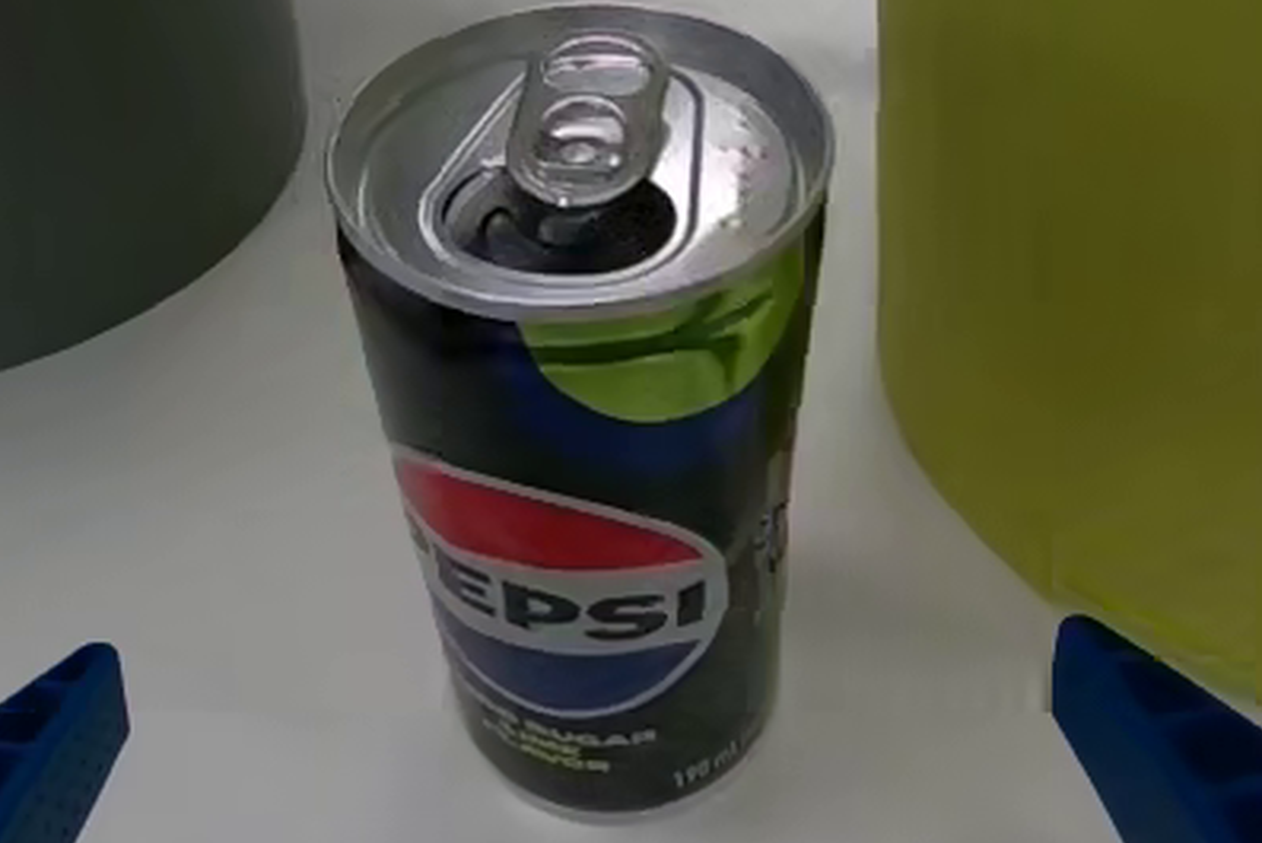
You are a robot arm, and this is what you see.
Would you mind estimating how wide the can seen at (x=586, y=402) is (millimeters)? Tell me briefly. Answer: Edge to edge, the can seen at (x=586, y=402) spans 45 mm.
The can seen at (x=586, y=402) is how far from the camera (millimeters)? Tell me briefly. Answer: The distance between the lens and the can seen at (x=586, y=402) is 119 mm.
